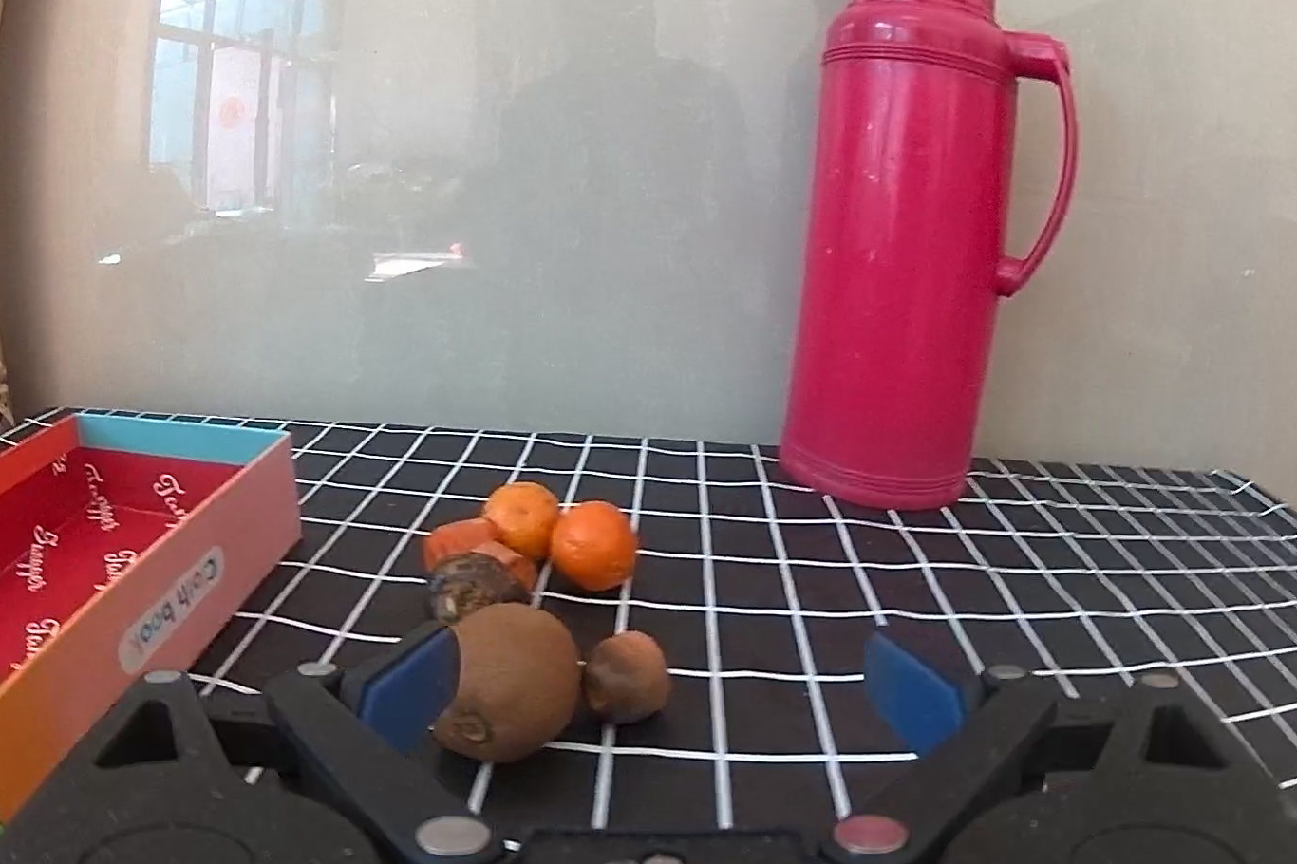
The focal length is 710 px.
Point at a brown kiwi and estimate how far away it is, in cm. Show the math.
Position in the image: (625, 680)
Opposite edges: (612, 636), (639, 718)
Size in the image = sqrt((639 - 612)**2 + (718 - 636)**2) = 86 px
Physical size ~ 3.0 cm
Depth = focal length * physical size / size in the image = 710 * 3.0 / 86 = 24.8 cm
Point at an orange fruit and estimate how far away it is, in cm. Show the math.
Position in the image: (593, 547)
Opposite edges: (587, 590), (602, 501)
Size in the image = sqrt((602 - 587)**2 + (590 - 501)**2) = 90 px
Physical size ~ 4.0 cm
Depth = focal length * physical size / size in the image = 710 * 4.0 / 90 = 31.6 cm
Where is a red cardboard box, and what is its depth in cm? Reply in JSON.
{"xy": [87, 559], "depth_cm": 27.3}
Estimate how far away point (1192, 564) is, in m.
0.36
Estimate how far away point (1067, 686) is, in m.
0.26
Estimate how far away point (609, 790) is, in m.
0.21
